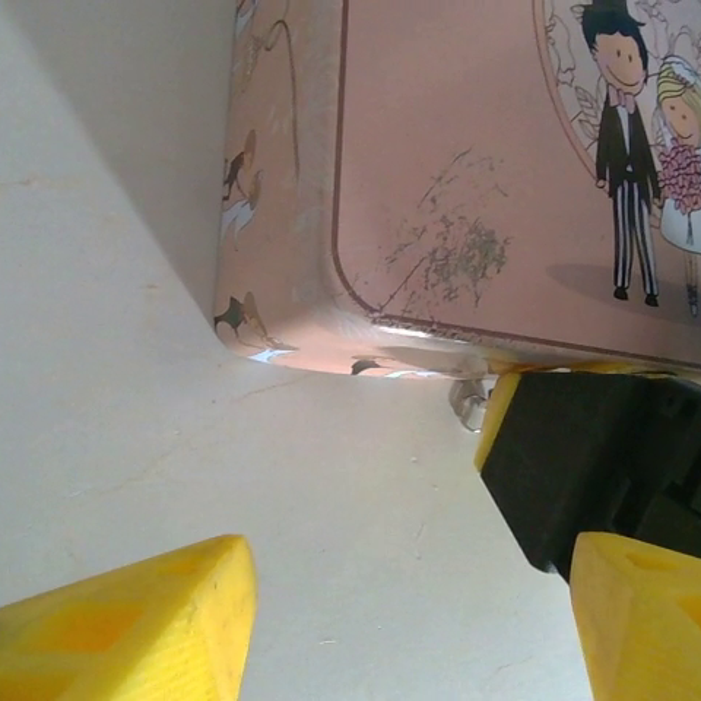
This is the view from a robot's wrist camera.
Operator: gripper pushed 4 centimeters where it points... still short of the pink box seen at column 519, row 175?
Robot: yep
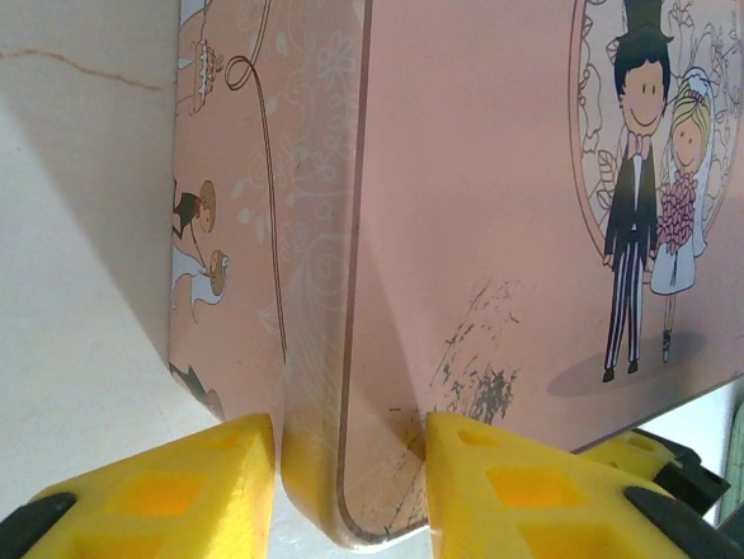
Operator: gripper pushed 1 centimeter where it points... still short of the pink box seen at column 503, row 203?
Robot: yep
